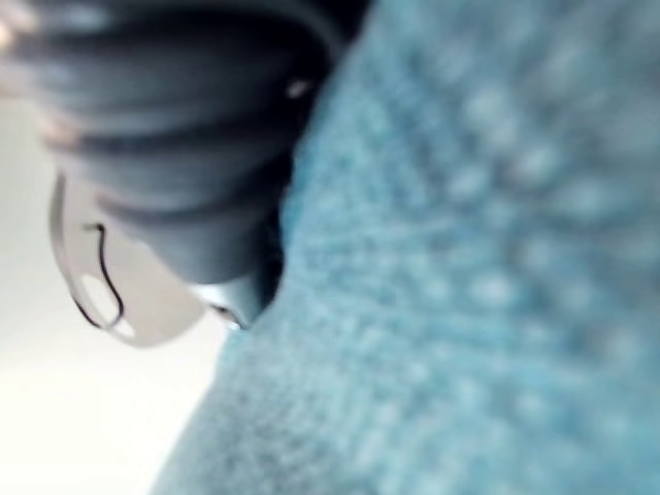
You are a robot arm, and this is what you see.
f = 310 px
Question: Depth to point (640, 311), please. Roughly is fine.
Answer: 0.05 m

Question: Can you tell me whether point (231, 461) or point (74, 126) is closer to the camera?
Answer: point (74, 126)

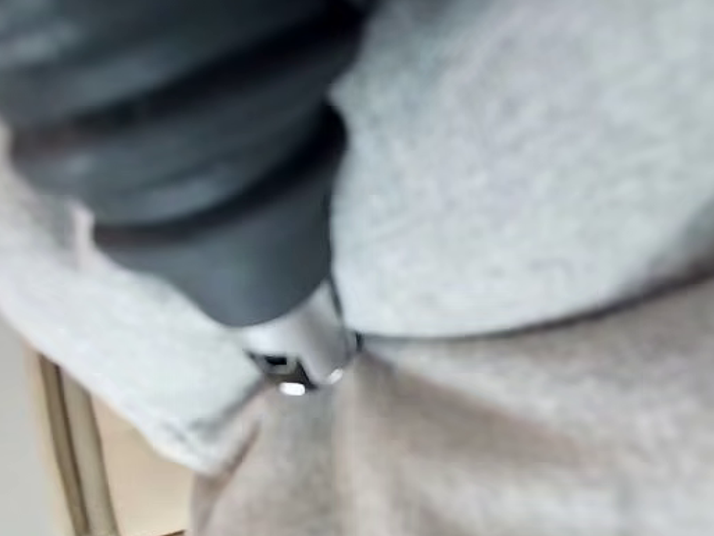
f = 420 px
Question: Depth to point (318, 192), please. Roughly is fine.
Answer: 0.07 m

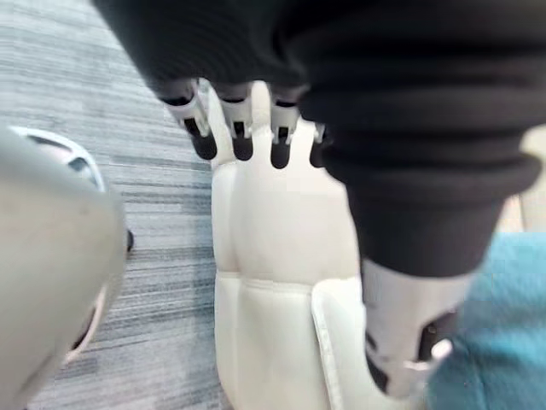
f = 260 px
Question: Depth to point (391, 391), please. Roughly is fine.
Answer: 0.08 m

